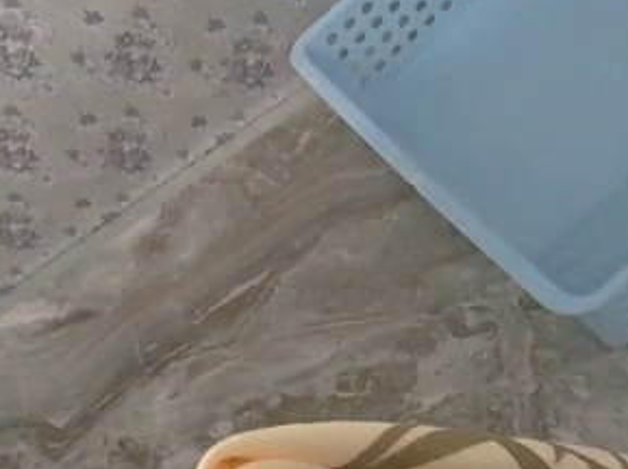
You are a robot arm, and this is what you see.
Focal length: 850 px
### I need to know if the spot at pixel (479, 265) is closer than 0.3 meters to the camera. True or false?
False.

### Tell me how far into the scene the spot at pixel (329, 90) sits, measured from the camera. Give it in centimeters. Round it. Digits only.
50

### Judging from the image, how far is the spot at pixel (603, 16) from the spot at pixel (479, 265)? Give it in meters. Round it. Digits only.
0.17

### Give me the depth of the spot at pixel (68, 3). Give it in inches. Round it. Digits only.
21

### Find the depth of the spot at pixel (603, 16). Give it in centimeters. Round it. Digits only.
53

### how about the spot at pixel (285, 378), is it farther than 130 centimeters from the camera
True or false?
False.

